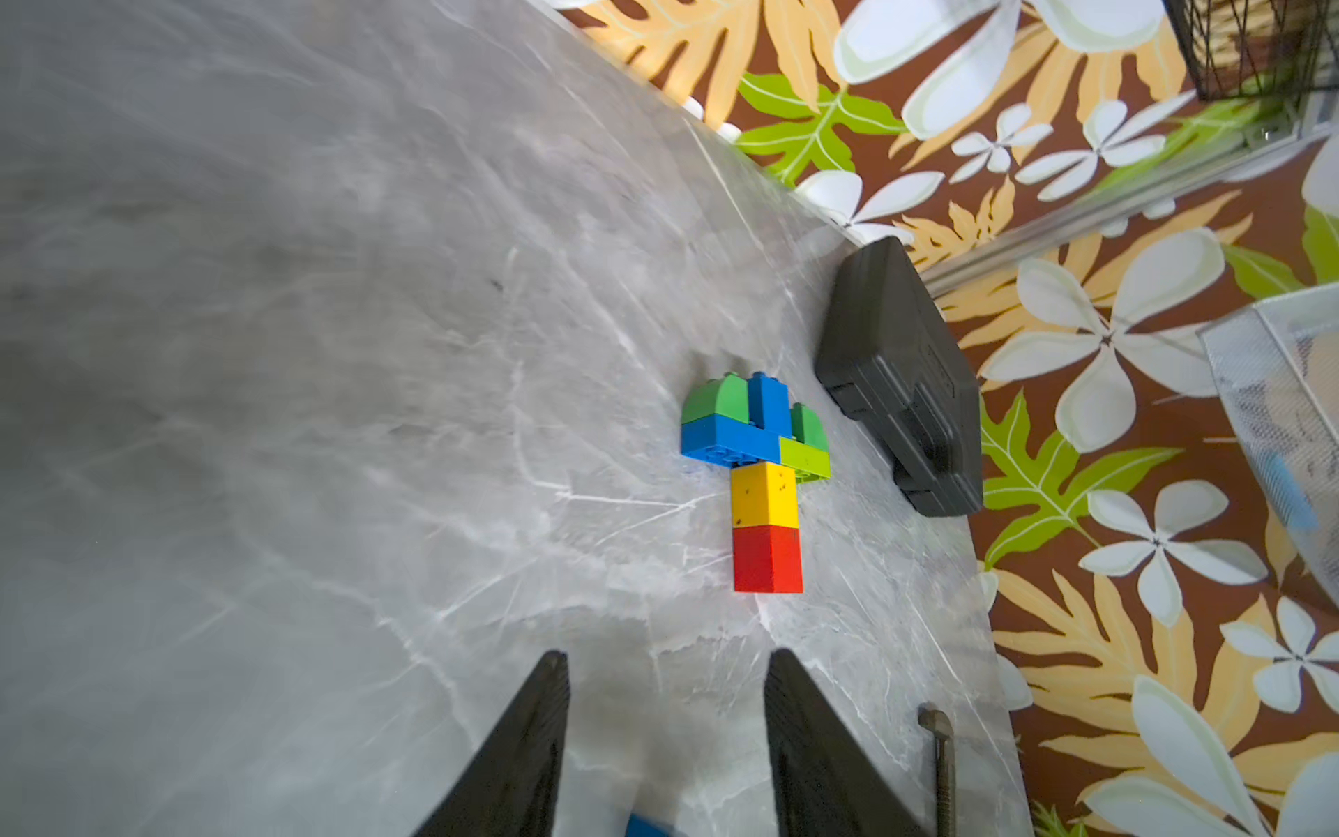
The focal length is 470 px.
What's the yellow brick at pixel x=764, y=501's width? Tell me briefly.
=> The yellow brick at pixel x=764, y=501: about 43mm.
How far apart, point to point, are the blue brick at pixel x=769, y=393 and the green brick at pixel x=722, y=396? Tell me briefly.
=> Estimated: 50mm.
